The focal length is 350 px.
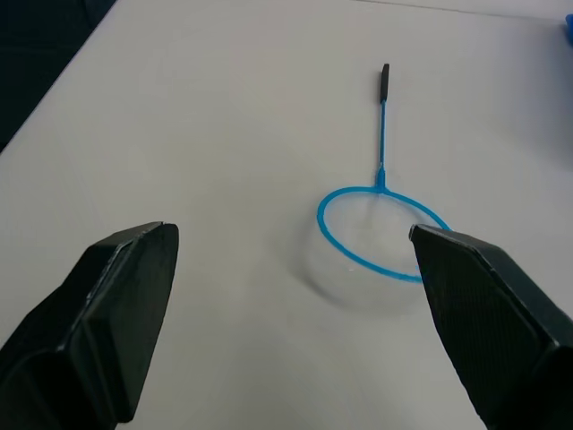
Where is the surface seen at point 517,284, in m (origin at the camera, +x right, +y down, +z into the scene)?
(0.042, 0.013, 0.064)

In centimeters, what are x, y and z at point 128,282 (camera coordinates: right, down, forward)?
(-3.0, 1.3, 6.7)

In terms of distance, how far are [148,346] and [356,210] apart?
0.442ft

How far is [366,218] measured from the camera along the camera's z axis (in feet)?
0.61

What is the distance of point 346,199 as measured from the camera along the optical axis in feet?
0.63

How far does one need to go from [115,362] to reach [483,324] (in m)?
0.07

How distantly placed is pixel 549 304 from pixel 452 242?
23mm

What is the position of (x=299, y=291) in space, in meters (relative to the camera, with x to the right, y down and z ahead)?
(0.006, 0.034, 0.156)

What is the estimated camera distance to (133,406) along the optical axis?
0.227 feet

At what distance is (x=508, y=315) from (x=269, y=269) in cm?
11.2

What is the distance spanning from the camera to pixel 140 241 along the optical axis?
0.07m

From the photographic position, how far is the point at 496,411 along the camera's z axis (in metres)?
0.07

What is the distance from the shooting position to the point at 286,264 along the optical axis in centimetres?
16.6

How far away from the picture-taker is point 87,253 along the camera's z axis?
2.77 inches

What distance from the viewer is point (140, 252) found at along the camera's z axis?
2.90 inches

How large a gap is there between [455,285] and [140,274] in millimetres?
68

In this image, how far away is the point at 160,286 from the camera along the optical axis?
86 millimetres
